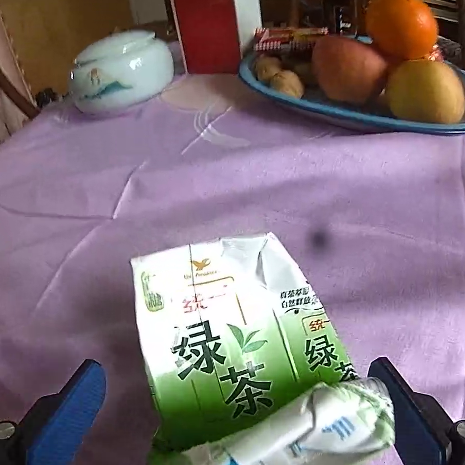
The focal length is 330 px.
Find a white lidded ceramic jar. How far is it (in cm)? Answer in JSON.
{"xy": [122, 71], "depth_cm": 30.1}
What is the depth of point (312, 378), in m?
0.10
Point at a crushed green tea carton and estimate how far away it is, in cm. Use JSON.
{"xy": [252, 366], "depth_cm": 10.4}
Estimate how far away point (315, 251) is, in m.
0.18
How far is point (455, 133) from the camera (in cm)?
22.7
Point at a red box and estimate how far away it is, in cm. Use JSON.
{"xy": [215, 29], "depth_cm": 33.7}
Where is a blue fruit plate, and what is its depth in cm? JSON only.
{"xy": [363, 119], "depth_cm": 23.4}
